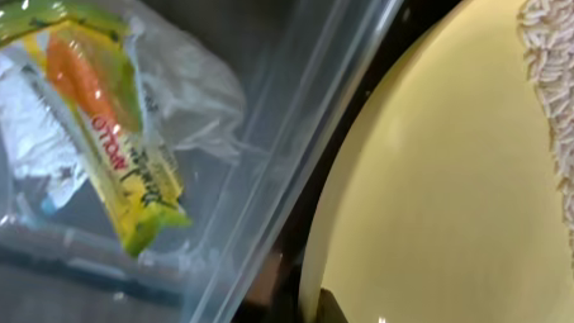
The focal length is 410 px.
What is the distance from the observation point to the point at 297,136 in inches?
8.48

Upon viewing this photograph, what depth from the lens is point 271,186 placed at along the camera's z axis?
235 mm

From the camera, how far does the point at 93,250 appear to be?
0.887 feet

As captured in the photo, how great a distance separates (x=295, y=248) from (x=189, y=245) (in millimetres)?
69

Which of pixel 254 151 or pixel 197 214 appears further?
pixel 197 214

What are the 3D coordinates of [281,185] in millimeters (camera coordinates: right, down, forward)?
(-3, 14, 234)

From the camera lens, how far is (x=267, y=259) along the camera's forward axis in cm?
27.0

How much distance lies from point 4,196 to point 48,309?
0.072 metres

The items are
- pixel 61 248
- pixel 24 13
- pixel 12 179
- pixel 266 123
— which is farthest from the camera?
pixel 61 248

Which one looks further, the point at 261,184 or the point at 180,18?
the point at 261,184

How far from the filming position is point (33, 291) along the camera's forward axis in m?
0.253

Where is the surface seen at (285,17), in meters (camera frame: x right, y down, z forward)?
(0.000, -0.063, 0.180)

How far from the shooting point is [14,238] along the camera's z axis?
0.265 m

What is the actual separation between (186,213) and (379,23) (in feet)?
0.496

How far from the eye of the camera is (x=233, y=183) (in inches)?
9.25

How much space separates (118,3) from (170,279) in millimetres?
191

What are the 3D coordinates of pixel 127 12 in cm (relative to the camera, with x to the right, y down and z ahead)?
(-6.0, -5.7, 15.8)

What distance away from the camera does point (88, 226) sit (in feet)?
0.842

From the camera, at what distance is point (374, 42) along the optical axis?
0.185m

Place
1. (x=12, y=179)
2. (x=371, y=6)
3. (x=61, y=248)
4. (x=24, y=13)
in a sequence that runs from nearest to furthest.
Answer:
1. (x=24, y=13)
2. (x=371, y=6)
3. (x=12, y=179)
4. (x=61, y=248)

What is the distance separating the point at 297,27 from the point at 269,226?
0.401 ft

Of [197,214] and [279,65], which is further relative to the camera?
[197,214]

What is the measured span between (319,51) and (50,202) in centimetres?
18.0
